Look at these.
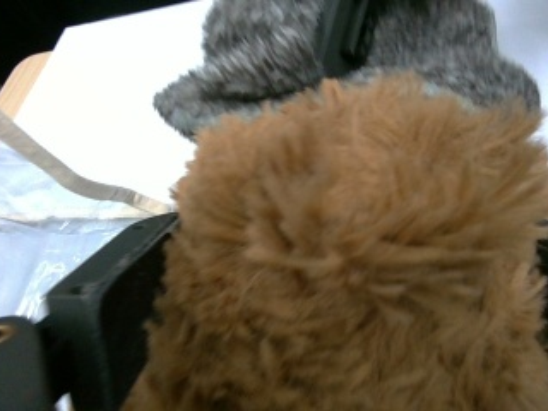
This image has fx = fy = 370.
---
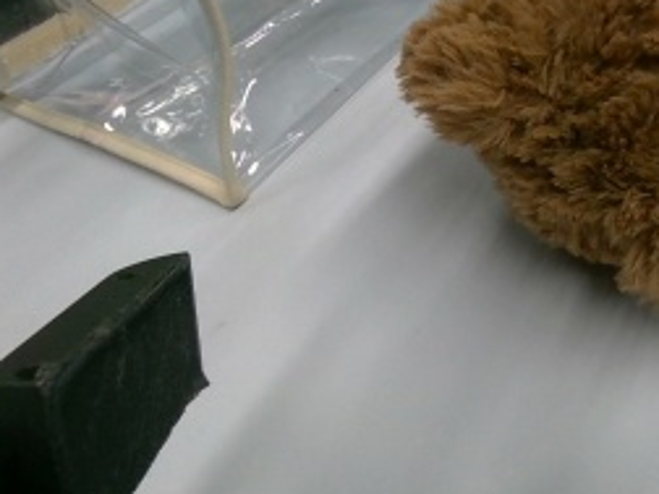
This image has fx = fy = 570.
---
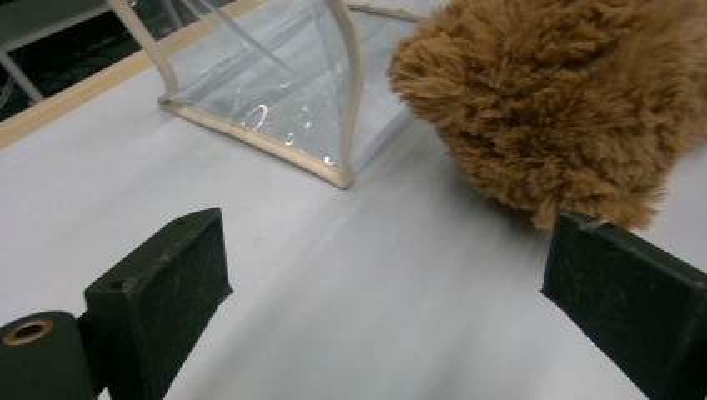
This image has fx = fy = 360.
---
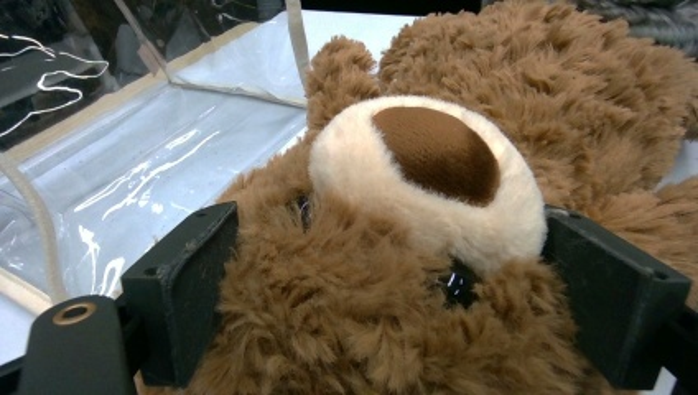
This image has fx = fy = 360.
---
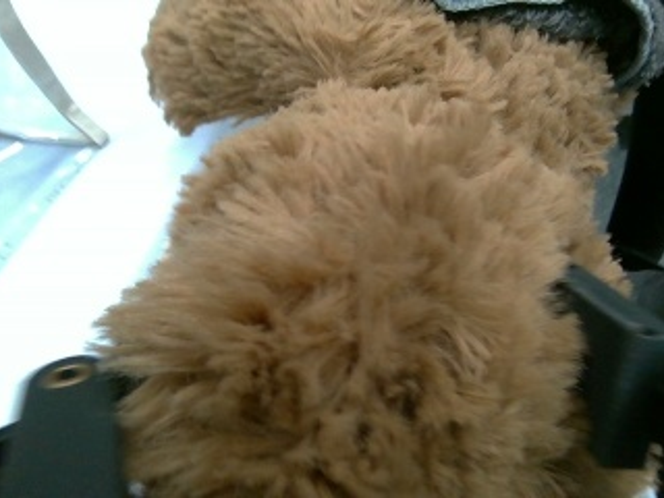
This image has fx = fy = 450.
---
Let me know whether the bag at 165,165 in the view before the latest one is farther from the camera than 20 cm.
Yes

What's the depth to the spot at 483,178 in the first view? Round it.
Around 7 cm.

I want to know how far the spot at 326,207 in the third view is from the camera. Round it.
About 24 cm from the camera.

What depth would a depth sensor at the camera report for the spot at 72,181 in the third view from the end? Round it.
I'd say 27 cm.

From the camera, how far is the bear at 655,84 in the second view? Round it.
Close to 14 cm.

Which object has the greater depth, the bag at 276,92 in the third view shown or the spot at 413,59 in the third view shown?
My answer is the bag at 276,92 in the third view shown.

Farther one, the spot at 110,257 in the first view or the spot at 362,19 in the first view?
It's the spot at 362,19 in the first view.

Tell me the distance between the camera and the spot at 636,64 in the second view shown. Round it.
It's about 15 cm away.

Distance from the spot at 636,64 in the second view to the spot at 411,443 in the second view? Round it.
14 cm or so.

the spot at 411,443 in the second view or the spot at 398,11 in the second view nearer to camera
Going with the spot at 411,443 in the second view.

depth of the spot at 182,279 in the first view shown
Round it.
I'd estimate 8 cm.

